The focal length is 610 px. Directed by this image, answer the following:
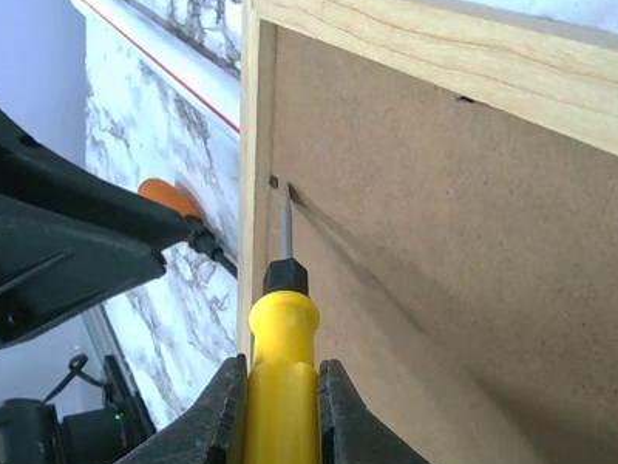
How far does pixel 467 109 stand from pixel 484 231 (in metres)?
0.028

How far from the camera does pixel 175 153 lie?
43.7 cm

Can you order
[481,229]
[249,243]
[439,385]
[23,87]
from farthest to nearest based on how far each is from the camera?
1. [23,87]
2. [249,243]
3. [439,385]
4. [481,229]

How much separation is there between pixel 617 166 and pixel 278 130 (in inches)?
5.28

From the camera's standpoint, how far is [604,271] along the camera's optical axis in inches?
4.36

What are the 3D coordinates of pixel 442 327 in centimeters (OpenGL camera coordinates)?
(3.5, -2.5, -15.5)

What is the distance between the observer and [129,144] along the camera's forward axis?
54.5 cm

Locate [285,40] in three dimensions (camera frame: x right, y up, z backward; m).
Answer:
(-0.008, 0.063, -0.208)

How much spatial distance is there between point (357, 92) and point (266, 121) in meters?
0.058

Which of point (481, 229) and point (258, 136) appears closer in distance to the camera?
point (481, 229)

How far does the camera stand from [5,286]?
0.247 metres

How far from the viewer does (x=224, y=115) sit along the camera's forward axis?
0.955 ft

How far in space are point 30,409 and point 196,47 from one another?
0.389 m

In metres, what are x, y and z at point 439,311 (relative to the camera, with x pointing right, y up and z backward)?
(0.034, -0.021, -0.155)

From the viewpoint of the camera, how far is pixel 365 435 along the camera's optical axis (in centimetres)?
9.2

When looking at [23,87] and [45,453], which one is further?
[23,87]

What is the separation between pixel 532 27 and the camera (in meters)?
0.119

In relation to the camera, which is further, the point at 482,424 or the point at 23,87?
the point at 23,87

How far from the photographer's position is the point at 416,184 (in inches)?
6.19

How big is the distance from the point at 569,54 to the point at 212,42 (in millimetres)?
288

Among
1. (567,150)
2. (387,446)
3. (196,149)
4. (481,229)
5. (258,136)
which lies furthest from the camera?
(196,149)

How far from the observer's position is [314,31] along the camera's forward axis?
179 mm

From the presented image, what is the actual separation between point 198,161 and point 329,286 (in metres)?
0.217
